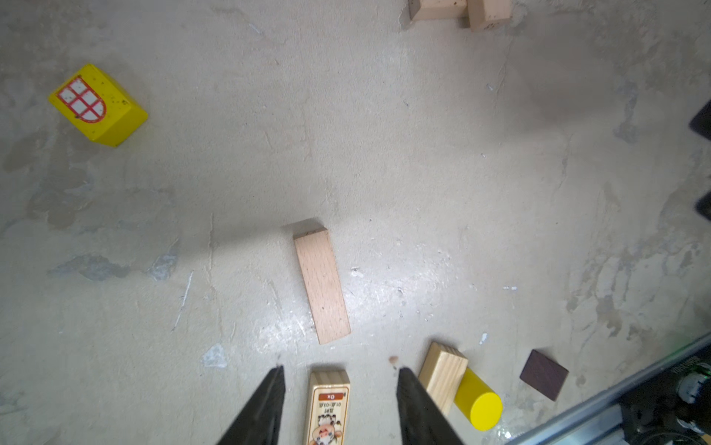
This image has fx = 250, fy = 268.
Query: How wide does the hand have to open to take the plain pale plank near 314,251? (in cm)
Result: 2.4 centimeters
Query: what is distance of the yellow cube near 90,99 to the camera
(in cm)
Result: 13.6 centimeters
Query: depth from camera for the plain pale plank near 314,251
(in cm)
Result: 17.4 centimeters
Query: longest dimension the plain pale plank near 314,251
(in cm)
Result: 7.6 centimeters
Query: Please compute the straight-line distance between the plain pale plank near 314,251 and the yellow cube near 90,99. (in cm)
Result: 15.0 centimeters
